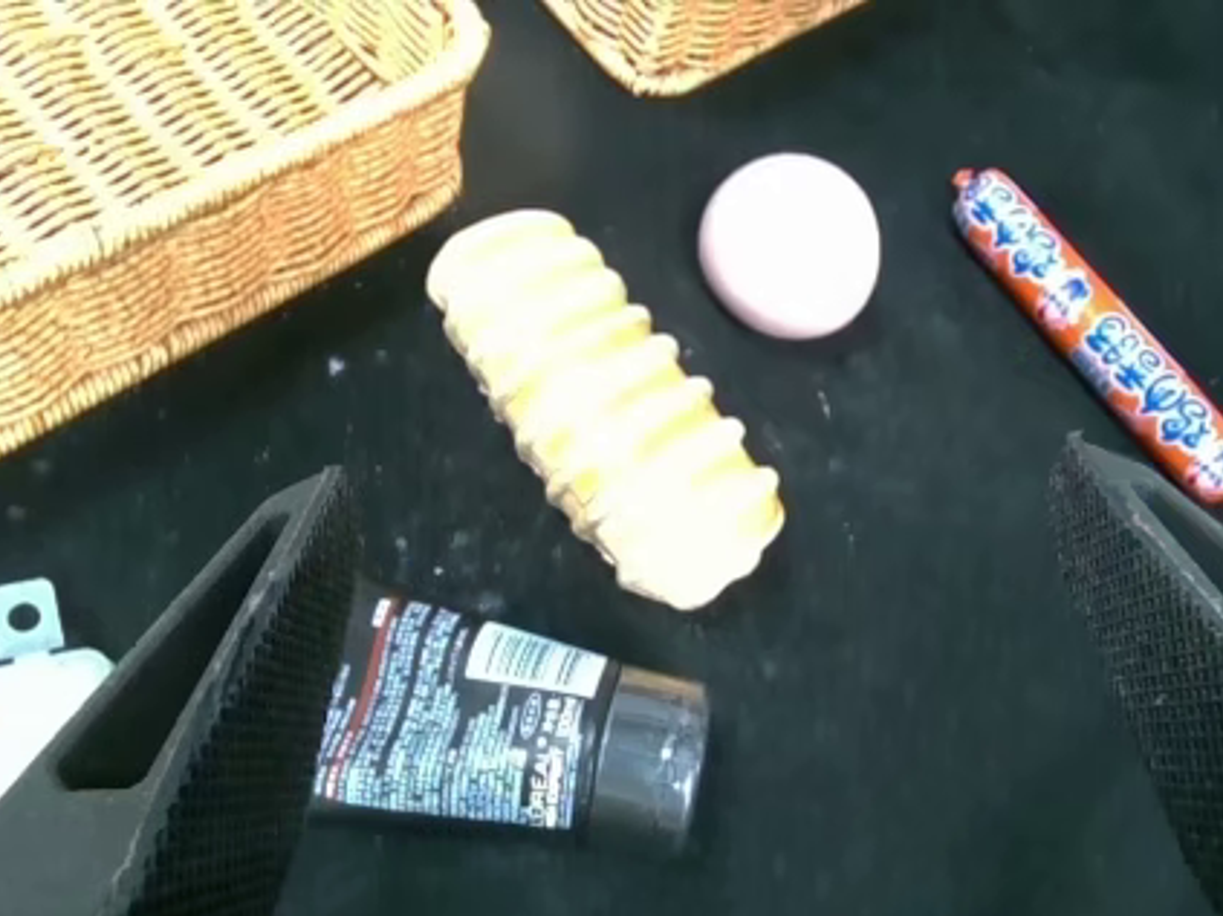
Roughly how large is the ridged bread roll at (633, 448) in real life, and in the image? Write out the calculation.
Actual size ≈ 14.3 cm
Endpoints: (464, 232), (735, 577)
Size in the image = √((735 − 464)² + (577 − 232)²) = 439 px
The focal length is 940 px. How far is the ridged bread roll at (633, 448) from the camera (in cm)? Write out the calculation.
Distance from the camera = focal length × actual size / size in the image = 940 × 14.3 / 439 = 30.6 cm
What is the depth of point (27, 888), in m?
0.064
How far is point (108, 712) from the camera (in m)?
0.077
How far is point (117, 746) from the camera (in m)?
0.076
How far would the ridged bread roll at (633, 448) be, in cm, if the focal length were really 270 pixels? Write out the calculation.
Distance from the camera = focal length × actual size / size in the image = 270 × 14.3 / 439 = 8.8 cm
